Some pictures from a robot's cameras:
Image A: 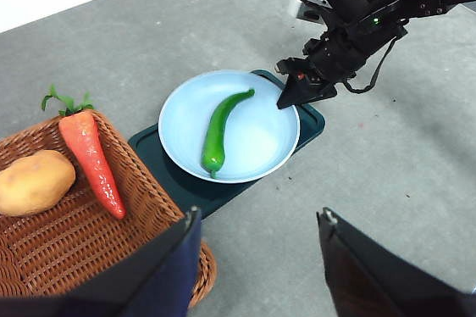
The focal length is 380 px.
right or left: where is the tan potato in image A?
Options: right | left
left
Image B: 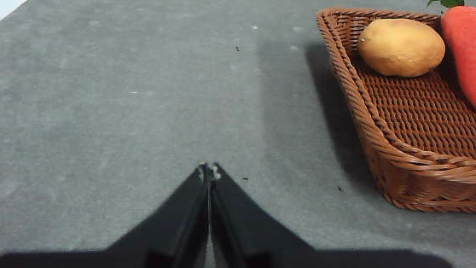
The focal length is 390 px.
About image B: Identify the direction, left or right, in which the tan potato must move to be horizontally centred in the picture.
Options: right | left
left
